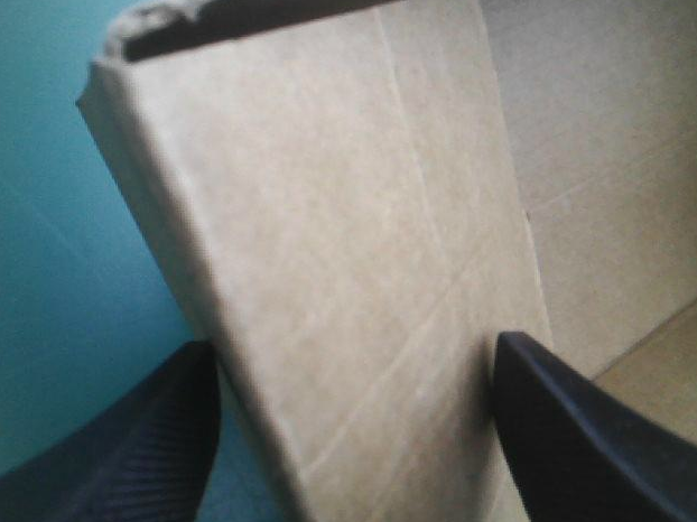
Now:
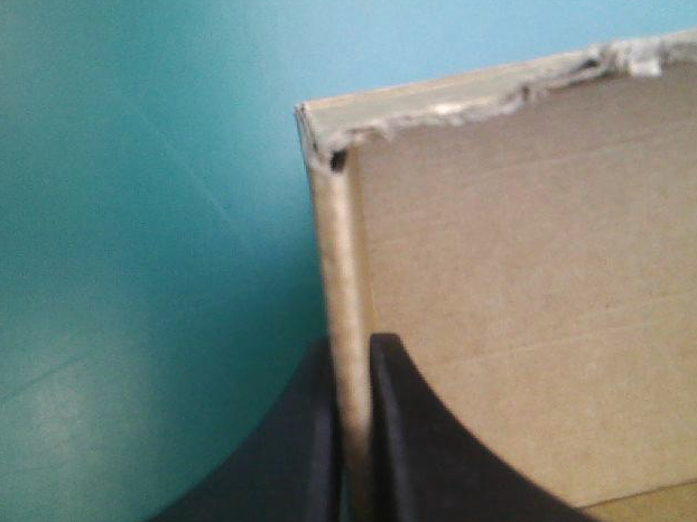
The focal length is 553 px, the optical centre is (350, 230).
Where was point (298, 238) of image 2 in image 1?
[154, 273]
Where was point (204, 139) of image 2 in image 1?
[58, 190]
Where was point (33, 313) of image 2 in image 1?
out of view
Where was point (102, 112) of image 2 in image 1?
out of view
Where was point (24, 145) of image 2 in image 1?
out of view
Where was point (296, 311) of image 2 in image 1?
[155, 340]
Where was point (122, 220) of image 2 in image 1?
out of view
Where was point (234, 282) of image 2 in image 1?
[92, 319]
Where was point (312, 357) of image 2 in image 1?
on the gripper
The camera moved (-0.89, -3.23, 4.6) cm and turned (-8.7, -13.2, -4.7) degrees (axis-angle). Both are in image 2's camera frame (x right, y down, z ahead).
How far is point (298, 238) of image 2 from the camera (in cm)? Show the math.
In image 1: (154, 273)
Lens distortion: small
Without the rotation = (154, 273) rotated by (8.7, 13.2, 4.7) degrees = (289, 178)
Disparity in y = 178 - 238 = -60 px
Pixels from centre = 178 - 230 = -52 px
Depth = (focal length * move down - pixels from centre * move ahead) / disparity = (553 * (-3.23) - (-52) * 4.6) / (-60) = (-1786.19 - (-239.2)) / (-60) = -1546.99 / (-60) = 25.8 cm
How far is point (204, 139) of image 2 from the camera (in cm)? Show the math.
In image 1: (58, 190)
Lens distortion: small
Without the rotation = (58, 190) rotated by (8.7, 13.2, 4.7) degrees = (208, 93)
Disparity in y = 93 - 139 = -46 px
Pixels from centre = 93 - 230 = -137 px
Depth = (focal length * move down - pixels from centre * move ahead) / disparity = (553 * (-3.23) - (-137) * 4.6) / (-46) = (-1786.19 - (-630.2)) / (-46) = -1155.99 / (-46) = 25.1 cm
